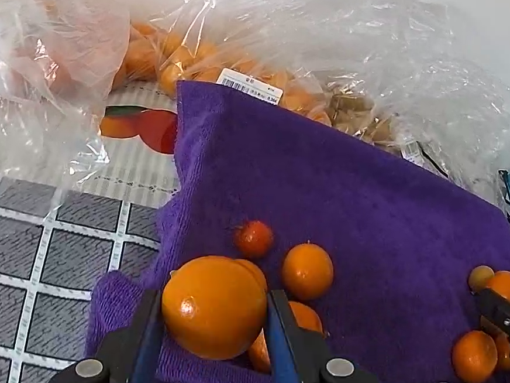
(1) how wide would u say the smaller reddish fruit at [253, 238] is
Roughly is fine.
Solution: Around 2 centimetres
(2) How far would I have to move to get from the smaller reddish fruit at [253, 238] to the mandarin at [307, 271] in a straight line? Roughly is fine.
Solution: Around 4 centimetres
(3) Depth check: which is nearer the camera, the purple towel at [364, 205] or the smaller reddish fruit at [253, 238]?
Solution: The smaller reddish fruit
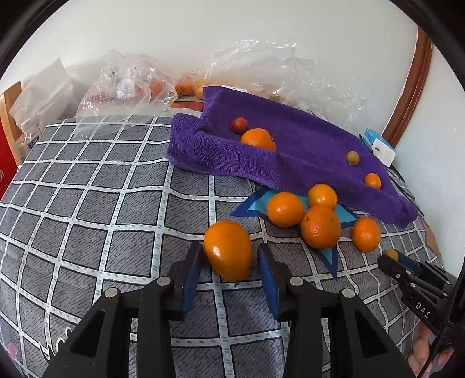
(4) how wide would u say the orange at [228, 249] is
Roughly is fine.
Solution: Around 3 centimetres
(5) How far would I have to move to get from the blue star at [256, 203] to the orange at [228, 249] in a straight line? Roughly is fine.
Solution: Around 7 centimetres
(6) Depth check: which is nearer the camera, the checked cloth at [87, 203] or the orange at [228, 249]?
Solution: The orange
